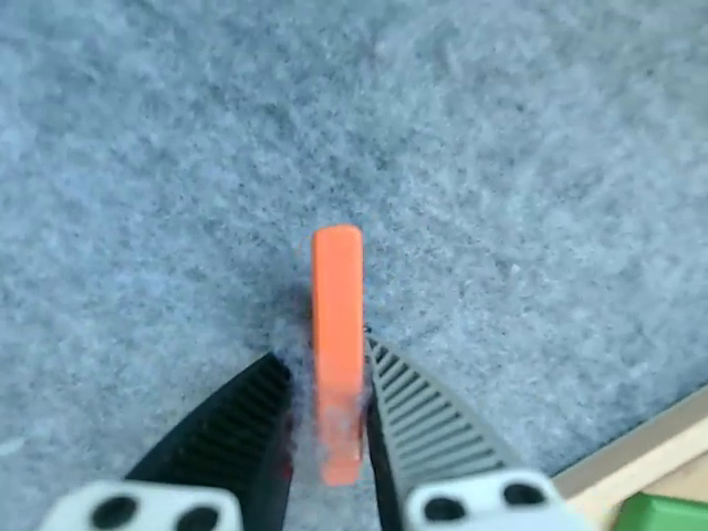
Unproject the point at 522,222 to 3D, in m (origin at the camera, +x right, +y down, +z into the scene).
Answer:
(0.039, -0.010, 0.115)

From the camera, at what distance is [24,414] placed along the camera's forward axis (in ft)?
0.392

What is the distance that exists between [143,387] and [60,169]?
0.053 m

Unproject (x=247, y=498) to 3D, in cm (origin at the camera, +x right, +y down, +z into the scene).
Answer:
(-1.7, 3.7, 7.9)

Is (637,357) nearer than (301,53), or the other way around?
(301,53)

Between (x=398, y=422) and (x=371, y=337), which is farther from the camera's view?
(x=371, y=337)

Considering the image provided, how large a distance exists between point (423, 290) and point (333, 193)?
3.1 centimetres

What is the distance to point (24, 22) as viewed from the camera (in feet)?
0.319

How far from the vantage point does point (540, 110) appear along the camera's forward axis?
0.356ft

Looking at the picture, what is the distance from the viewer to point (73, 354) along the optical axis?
116 millimetres

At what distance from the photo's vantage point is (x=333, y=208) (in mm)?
111

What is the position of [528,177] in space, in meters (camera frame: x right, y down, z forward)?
(0.039, -0.020, 0.112)

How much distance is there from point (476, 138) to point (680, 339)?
75 mm

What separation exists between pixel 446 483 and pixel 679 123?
94mm

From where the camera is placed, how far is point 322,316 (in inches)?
3.82

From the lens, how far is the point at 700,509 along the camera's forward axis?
12.9 centimetres

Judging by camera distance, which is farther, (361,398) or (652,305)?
(652,305)

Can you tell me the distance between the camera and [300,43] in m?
0.102

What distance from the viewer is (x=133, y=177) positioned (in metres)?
0.106

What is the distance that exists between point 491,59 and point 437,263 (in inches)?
1.78

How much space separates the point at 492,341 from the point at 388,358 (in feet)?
0.092
